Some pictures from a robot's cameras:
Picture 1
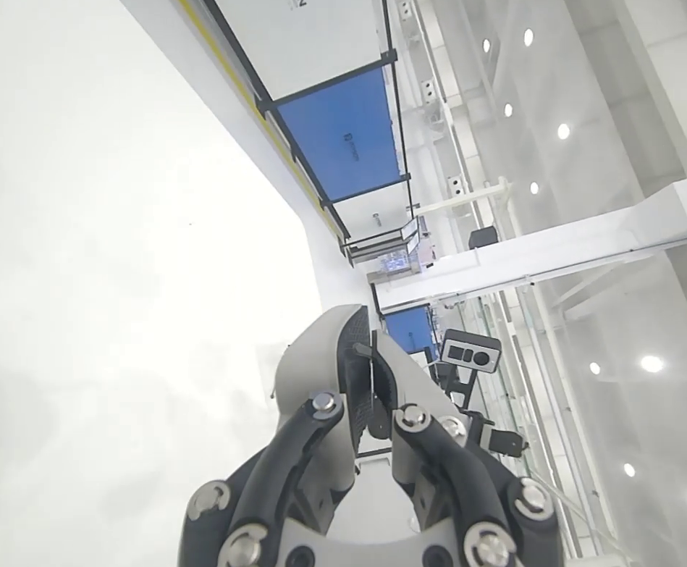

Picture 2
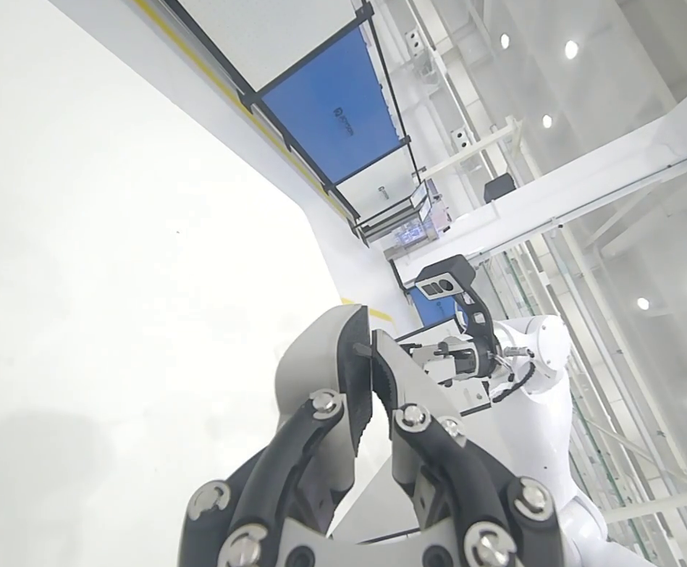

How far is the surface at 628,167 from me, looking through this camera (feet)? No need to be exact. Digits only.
9

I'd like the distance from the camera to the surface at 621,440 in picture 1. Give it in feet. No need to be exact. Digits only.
12

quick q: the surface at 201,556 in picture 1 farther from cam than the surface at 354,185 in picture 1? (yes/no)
No

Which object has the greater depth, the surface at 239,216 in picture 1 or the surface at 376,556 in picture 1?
surface at 239,216 in picture 1

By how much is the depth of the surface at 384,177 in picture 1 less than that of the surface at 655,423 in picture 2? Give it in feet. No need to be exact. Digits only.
2

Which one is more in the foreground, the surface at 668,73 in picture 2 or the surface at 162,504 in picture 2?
surface at 162,504 in picture 2

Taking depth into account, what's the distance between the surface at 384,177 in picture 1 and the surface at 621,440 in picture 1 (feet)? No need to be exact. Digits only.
14

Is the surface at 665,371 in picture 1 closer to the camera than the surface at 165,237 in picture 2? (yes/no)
No

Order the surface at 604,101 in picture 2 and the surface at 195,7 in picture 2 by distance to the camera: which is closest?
surface at 195,7 in picture 2

